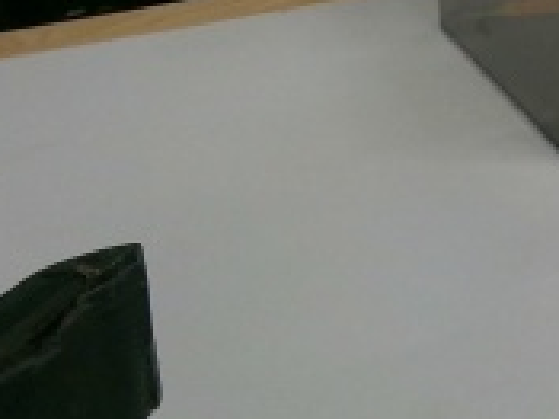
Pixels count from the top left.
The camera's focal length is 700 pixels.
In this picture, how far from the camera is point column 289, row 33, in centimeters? 38.8 cm.
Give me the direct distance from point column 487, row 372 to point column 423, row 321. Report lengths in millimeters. 27 mm.
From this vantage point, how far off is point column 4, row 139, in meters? 0.340 m.
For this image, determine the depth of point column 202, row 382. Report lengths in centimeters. 20.5 cm.
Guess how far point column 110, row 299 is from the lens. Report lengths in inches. 3.3 in.
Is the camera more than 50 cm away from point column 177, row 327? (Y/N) N.
